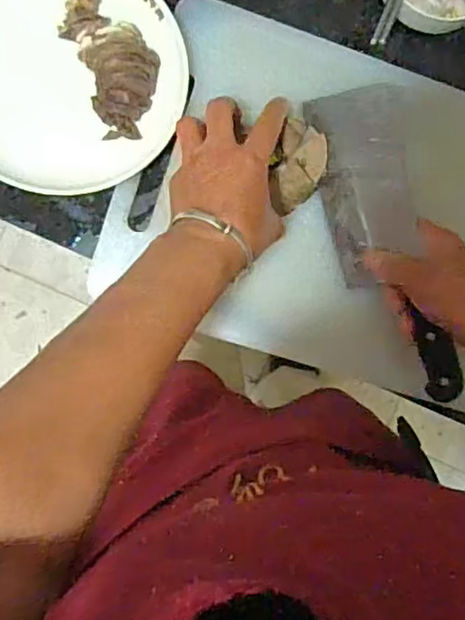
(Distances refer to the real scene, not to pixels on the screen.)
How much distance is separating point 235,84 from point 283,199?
10.6 centimetres

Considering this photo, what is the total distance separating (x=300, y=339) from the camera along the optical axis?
530 mm

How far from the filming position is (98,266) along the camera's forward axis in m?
0.53

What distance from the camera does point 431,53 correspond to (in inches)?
20.37

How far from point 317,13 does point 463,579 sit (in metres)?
0.47

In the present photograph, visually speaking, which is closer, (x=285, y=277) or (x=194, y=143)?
(x=194, y=143)

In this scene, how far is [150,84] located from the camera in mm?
496

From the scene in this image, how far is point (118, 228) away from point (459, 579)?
39.6cm

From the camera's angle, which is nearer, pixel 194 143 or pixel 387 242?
pixel 194 143

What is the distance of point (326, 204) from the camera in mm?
514

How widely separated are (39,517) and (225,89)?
0.35 m

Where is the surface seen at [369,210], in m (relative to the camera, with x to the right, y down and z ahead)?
(0.120, -0.088, 0.506)

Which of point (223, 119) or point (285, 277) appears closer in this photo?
point (223, 119)

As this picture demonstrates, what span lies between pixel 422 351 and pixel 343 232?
0.403 ft

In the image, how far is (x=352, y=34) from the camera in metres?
0.51

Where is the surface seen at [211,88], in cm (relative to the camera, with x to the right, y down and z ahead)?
(-1.6, -18.7, 49.9)

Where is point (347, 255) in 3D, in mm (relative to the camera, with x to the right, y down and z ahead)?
(103, -50, 518)

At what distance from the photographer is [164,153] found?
1.672ft

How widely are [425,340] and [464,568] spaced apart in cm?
28.5

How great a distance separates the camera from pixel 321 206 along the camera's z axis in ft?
1.69

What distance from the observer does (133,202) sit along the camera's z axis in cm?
52.6
